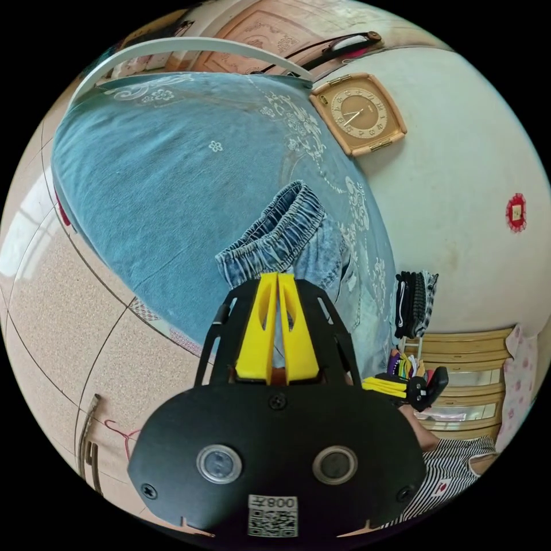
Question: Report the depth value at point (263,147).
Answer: ~0.274 m.

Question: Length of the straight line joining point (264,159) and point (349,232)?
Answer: ~0.384 m.

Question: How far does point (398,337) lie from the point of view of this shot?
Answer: ~1.052 m.

